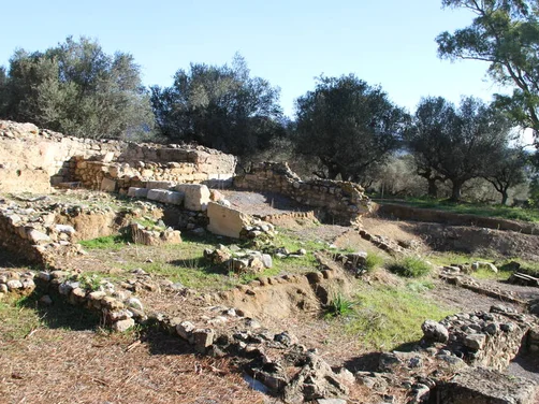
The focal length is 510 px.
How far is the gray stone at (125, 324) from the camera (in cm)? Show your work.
Edge pixels: (112, 328), (135, 322)
Actual size ≈ 25.3 cm
Size in the image = sqrt((135 - 112)^2 + (328 - 322)^2) = 24 px
Distance from the camera = focal length * actual size / size in the image = 510 * 25.3 / 24 = 537.6 cm
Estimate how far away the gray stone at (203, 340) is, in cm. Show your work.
Edge pixels: (203, 328), (203, 352)
Actual size ≈ 23.8 cm
Size in the image = 352 - 328 = 24 px
Distance from the camera = focal length * actual size / size in the image = 510 * 23.8 / 24 = 505.8 cm
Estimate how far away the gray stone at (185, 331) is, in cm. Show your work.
Edge pixels: (175, 326), (191, 334)
Actual size ≈ 19.0 cm
Size in the image = sqrt((191 - 175)^2 + (334 - 326)^2) = 18 px
Distance from the camera = focal length * actual size / size in the image = 510 * 19.0 / 18 = 538.3 cm
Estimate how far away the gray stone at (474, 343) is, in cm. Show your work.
Edge pixels: (463, 342), (485, 342)
Actual size ≈ 27.7 cm
Size in the image = 485 - 463 = 22 px
Distance from the camera = focal length * actual size / size in the image = 510 * 27.7 / 22 = 642.1 cm
